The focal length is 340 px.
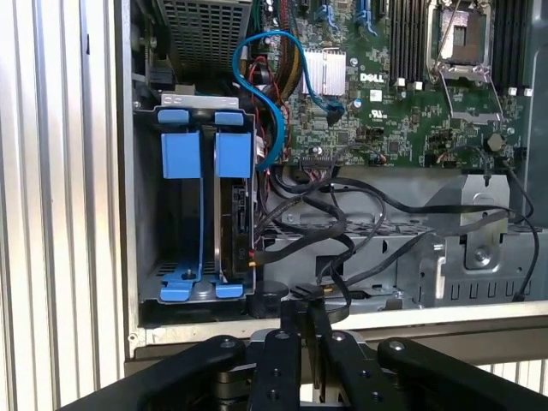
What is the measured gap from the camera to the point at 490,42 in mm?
376

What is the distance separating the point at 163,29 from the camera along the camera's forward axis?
214 mm

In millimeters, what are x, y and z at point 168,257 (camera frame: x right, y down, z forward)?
(-91, 41, 294)

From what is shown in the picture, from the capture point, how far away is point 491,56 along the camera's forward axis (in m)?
0.377

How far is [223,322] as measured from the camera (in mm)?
196

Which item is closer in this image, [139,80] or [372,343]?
[139,80]

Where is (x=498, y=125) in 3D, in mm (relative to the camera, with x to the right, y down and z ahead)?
(262, -98, 389)

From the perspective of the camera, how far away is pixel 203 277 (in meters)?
0.237

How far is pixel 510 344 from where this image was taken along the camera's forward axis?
0.233 meters

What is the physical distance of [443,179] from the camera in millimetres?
394

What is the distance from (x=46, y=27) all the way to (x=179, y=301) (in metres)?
0.293

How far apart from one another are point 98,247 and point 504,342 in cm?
35.2

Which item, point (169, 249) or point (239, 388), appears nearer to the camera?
point (239, 388)

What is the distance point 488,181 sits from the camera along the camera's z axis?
301 mm

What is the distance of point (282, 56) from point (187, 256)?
0.187m

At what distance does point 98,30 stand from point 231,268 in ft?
0.900

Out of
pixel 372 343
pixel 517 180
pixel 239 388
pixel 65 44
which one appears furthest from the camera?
pixel 517 180

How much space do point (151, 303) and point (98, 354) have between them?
0.634 feet

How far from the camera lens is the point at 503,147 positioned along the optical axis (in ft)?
1.281

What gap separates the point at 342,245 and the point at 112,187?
0.227 metres

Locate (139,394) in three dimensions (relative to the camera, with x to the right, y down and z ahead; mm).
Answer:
(-34, 47, 86)

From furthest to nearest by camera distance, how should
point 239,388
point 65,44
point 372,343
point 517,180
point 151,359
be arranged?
point 517,180 > point 65,44 > point 372,343 > point 151,359 > point 239,388

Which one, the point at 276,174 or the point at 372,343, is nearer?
the point at 372,343
